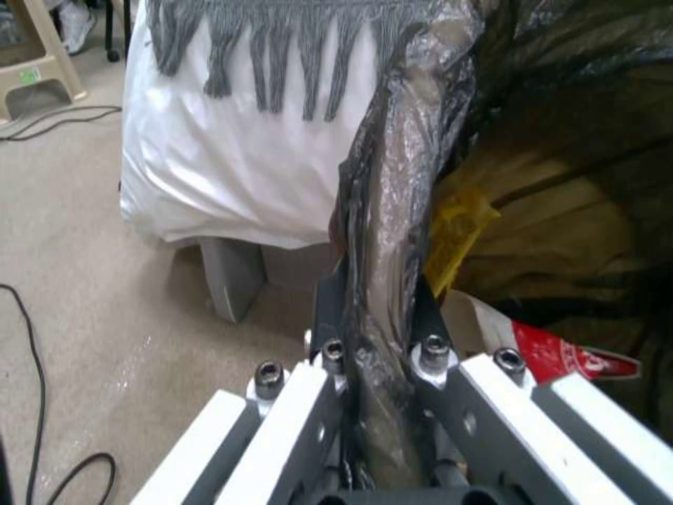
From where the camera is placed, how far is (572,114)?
0.17m

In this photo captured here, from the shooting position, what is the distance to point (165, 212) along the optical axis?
0.56 meters

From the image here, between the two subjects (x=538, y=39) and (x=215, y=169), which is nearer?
(x=538, y=39)

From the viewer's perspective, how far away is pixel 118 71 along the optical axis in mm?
1654

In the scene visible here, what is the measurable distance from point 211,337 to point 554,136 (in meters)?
0.67

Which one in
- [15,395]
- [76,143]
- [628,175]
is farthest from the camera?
[76,143]

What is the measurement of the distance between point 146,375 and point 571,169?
0.70 metres

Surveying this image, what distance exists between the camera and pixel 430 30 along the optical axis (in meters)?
0.12

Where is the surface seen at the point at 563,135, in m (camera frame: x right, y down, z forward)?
(0.120, -0.047, 0.179)

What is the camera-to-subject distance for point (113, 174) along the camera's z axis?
108.2cm

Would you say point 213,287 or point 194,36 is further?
point 213,287

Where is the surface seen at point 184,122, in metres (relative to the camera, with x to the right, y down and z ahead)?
(-0.217, -0.143, 0.491)

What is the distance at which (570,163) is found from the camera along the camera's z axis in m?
0.19

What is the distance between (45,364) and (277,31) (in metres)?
0.66

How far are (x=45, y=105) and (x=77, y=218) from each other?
75.3 centimetres

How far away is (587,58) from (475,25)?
0.223ft

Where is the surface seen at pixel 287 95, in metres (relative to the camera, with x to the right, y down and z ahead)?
(-0.060, -0.148, 0.425)

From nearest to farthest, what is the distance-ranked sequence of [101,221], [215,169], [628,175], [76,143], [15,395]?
[628,175], [215,169], [15,395], [101,221], [76,143]

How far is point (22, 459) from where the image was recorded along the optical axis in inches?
21.67

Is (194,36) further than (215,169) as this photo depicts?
No

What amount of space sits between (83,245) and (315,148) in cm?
76.3

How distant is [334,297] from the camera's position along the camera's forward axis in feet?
0.41

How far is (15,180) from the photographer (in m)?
1.04
